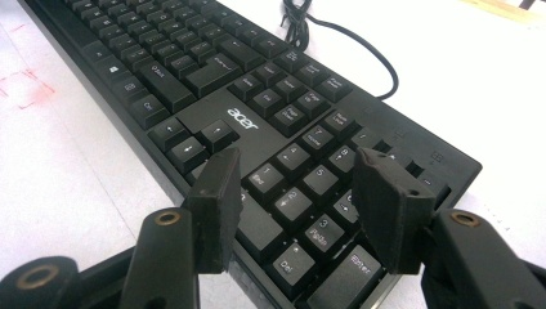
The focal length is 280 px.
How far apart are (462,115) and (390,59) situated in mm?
74

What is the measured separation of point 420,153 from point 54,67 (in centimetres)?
26.9

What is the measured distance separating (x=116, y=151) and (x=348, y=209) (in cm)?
13.9

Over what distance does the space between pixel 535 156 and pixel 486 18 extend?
0.19 meters

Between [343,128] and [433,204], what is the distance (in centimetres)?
9.3

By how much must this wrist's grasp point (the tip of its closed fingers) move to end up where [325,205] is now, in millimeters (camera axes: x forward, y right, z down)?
(24, 17, 18)

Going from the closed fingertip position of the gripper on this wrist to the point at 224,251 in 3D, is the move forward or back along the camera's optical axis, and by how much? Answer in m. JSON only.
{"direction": "back", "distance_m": 0.037}

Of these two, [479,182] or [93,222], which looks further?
[479,182]

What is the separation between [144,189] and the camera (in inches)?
6.06

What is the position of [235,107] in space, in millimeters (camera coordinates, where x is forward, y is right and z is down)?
(172, -23, -28)

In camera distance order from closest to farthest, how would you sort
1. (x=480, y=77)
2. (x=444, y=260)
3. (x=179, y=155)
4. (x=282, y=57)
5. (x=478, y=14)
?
(x=444, y=260) < (x=179, y=155) < (x=282, y=57) < (x=480, y=77) < (x=478, y=14)

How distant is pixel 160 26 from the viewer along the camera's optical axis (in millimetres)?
220

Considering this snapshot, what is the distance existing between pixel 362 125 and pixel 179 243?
0.13 meters

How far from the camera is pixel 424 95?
20.9 centimetres

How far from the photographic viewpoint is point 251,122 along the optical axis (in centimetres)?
16.4

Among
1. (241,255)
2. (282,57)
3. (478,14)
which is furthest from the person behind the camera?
(478,14)

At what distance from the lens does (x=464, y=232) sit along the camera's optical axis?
0.06 metres

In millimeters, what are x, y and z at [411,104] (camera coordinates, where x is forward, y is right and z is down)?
(203, 101, -36)

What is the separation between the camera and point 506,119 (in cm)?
19.7

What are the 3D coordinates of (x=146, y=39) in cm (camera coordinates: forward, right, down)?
(20.6, -9.4, -8.5)

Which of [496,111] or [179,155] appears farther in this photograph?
[496,111]

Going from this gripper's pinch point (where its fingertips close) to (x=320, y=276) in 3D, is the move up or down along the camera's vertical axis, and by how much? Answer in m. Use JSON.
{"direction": "down", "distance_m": 0.045}

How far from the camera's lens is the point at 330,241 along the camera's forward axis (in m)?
0.12

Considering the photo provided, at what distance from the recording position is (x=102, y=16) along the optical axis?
22.9cm

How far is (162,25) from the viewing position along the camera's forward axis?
0.22 metres

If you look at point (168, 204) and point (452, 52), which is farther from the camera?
point (452, 52)

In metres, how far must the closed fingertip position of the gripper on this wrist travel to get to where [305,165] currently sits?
0.04
